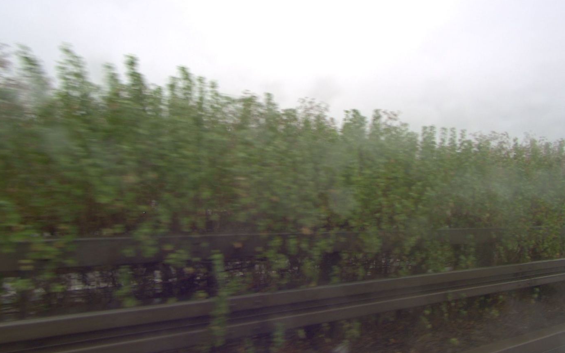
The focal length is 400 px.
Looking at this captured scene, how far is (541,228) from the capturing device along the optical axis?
5187 millimetres

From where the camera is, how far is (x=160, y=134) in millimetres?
2667

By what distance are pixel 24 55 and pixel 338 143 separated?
253 cm

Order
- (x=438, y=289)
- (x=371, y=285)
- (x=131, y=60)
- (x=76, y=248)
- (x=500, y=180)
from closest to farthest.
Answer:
(x=76, y=248) < (x=131, y=60) < (x=371, y=285) < (x=438, y=289) < (x=500, y=180)

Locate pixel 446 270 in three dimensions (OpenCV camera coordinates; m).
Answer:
(1.75, 0.98, 4.44)

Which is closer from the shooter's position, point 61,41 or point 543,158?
point 61,41

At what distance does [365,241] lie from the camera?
3.32m

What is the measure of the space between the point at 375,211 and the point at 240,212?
1446mm

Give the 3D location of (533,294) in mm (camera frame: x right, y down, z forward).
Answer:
(3004, 1375, 5042)

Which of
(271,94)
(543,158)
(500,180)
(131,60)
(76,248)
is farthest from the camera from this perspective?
(543,158)

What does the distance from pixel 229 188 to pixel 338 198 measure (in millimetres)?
891

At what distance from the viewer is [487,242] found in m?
5.04

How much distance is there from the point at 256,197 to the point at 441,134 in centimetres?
285

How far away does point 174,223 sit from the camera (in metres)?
2.77

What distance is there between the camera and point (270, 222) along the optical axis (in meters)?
2.96

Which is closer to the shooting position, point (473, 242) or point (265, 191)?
point (265, 191)

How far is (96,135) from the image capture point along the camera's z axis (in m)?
2.45

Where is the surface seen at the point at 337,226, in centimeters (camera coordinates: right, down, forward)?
(46, 41, 346)

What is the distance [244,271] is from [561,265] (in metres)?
5.31

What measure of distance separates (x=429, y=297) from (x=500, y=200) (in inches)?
60.9

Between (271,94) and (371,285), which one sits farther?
(371,285)

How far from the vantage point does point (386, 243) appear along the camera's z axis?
3645mm

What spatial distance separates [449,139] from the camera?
4.82m
